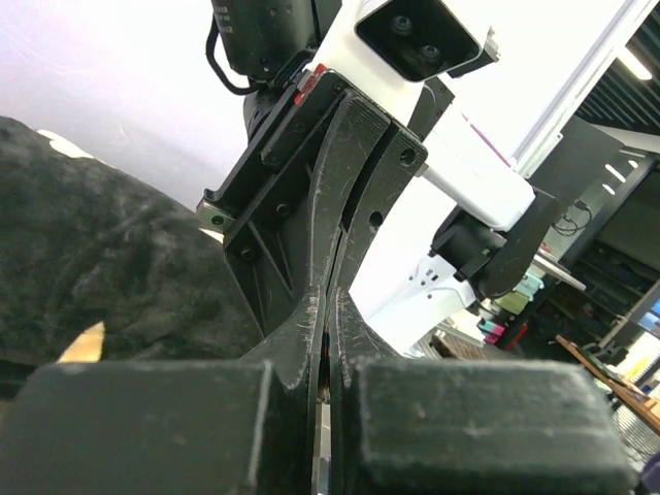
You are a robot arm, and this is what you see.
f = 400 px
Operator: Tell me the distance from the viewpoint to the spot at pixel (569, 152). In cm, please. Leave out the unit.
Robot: 89.7
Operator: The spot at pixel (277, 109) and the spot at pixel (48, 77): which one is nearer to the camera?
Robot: spot at pixel (277, 109)
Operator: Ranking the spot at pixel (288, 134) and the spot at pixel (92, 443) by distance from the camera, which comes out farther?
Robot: spot at pixel (288, 134)
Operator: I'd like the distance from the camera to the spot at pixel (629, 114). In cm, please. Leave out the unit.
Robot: 371.2
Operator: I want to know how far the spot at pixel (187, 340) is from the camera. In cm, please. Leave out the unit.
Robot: 39.9
